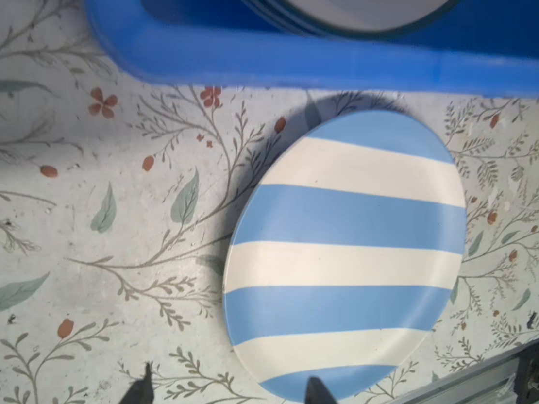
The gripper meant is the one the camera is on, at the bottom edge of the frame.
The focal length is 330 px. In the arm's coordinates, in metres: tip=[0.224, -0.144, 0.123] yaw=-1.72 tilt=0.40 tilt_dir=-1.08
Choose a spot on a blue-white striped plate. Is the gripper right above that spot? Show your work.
Blue-white striped plate: at (346, 252)
Spot straight below the gripper: (160, 258)
Error right in the picture ≈ 0.130 m
Error up in the picture ≈ -0.009 m
Picture right, in the arm's axes = (cos(yaw), sin(yaw)) = (cos(-1.72), sin(-1.72)) = (-0.149, -0.989)
Picture up, in the arm's axes = (-sin(yaw), cos(yaw)) = (0.989, -0.149)
Move = error right * picture right + error up * picture up = 0.130 * (-0.149, -0.989) + (-0.009) * (0.989, -0.149) = (-0.028, -0.127) m
New position = tip + move = (0.224, -0.144) + (-0.028, -0.127) = (0.196, -0.271) m
Distance to move = sqrt((-0.028)^2 + (-0.127)^2) = 0.130 m
Lined up (within 0.02 m)? 0.130 >= 0.02, so no
